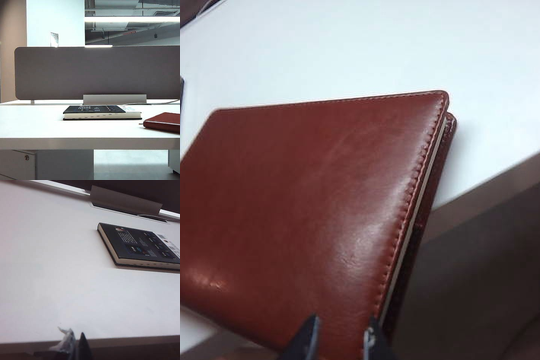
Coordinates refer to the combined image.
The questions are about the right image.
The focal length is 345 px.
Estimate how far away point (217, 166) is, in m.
0.256
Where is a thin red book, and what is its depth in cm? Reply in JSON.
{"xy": [300, 221], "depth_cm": 18.5}
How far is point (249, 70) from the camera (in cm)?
37.6
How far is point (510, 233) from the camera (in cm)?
89.8
